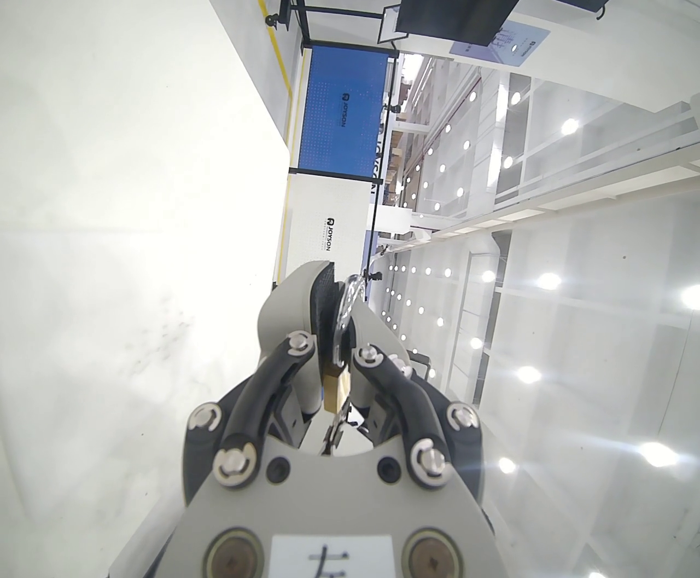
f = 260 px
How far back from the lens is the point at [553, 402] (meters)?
About 5.62 m
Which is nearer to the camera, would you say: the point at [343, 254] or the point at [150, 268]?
The point at [150, 268]
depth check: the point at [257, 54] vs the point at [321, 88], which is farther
The point at [321, 88]
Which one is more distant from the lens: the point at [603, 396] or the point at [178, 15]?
The point at [603, 396]
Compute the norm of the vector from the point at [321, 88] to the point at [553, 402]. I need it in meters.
About 7.47 m
